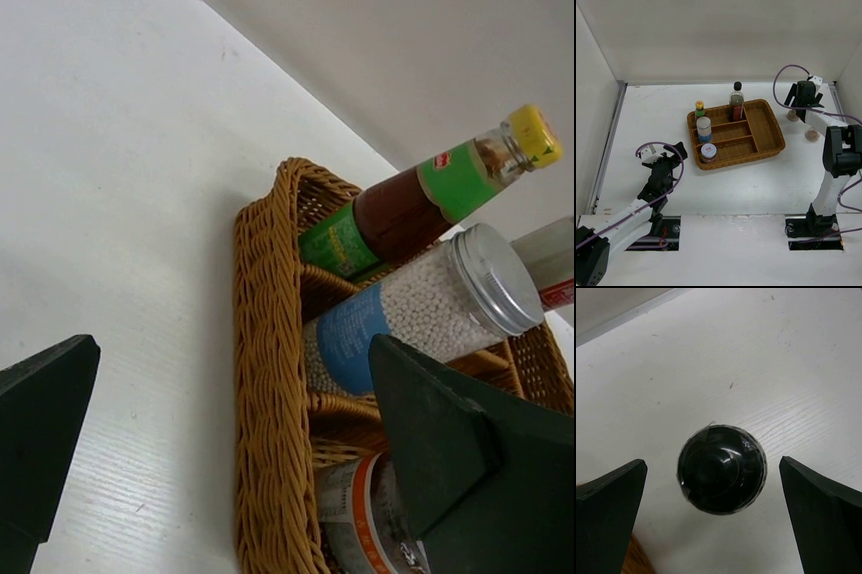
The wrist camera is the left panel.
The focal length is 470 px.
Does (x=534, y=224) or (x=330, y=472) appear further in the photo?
(x=534, y=224)

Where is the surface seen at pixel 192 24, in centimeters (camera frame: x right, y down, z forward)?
(-9.3, -26.0, 45.5)

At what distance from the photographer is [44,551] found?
18.8 centimetres

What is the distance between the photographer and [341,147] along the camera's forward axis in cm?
54.7

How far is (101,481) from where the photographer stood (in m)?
0.216

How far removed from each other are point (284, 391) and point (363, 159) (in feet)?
1.321

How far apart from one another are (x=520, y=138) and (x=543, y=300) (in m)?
0.178

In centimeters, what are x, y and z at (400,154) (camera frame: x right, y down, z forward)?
(15.2, -17.7, 64.3)

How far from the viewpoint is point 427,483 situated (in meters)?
0.106

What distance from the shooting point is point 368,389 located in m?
0.284

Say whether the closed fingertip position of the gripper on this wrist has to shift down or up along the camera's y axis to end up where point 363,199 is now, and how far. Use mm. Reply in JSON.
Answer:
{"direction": "up", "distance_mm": 74}

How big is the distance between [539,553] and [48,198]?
0.916 feet

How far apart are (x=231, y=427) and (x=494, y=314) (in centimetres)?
15.9

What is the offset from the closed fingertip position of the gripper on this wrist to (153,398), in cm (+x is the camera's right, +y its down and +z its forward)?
(-5.7, 4.4, 10.6)

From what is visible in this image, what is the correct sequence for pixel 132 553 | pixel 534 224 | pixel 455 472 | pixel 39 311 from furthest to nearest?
pixel 534 224
pixel 39 311
pixel 132 553
pixel 455 472

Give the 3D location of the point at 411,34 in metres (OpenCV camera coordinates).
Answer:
(0.136, -0.277, 0.525)

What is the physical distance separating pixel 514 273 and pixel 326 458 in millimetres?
161

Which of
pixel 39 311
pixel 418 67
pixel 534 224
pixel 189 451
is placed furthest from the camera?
pixel 534 224

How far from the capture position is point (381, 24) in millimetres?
520

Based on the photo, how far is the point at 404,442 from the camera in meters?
0.120

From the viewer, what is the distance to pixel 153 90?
0.370 metres

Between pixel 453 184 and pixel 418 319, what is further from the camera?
pixel 453 184

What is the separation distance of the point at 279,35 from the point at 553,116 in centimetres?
33.8

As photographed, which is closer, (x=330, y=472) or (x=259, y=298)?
(x=330, y=472)

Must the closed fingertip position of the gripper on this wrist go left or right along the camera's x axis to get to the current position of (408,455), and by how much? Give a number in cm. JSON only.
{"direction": "right", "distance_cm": 4.8}

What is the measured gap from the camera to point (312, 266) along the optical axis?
11.77 inches

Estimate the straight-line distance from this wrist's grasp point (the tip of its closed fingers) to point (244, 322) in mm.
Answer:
157
